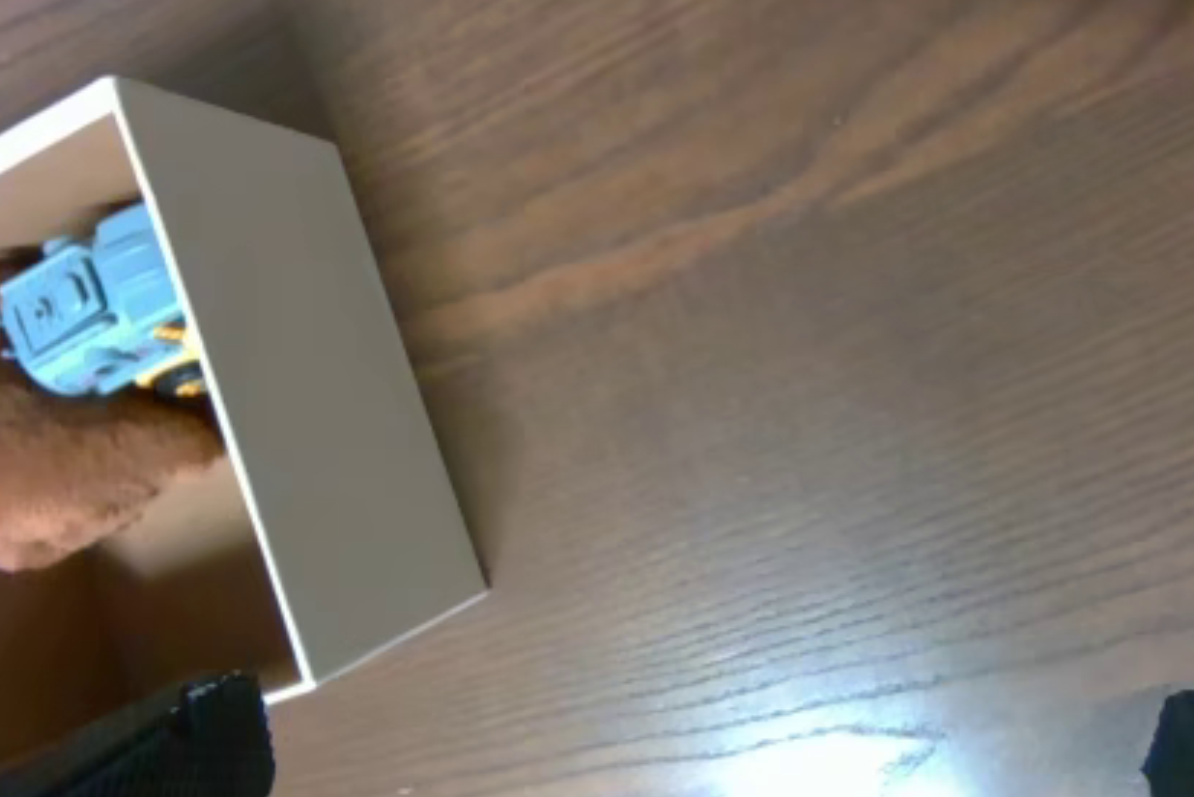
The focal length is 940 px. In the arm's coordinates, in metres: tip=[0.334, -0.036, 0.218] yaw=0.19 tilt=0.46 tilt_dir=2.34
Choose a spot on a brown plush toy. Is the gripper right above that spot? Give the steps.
Brown plush toy: at (24, 470)
Where the gripper would land: (883, 483)
Offset right in the picture: about -0.288 m
Offset up in the picture: about 0.002 m
Picture right, in the arm's axes = (cos(yaw), sin(yaw)) = (cos(0.19), sin(0.19)) = (0.982, 0.189)
Picture up, in the arm's axes = (-sin(yaw), cos(yaw)) = (-0.189, 0.982)
Move = offset right * picture right + offset up * picture up = -0.288 * (0.982, 0.189) + 0.002 * (-0.189, 0.982) = (-0.283, -0.052) m
New position = tip + move = (0.334, -0.036) + (-0.283, -0.052) = (0.051, -0.088) m
Length of the move = sqrt((-0.283)^2 + (-0.052)^2) = 0.288 m
Lined up (within 0.02 m)? 0.288 >= 0.02, so no
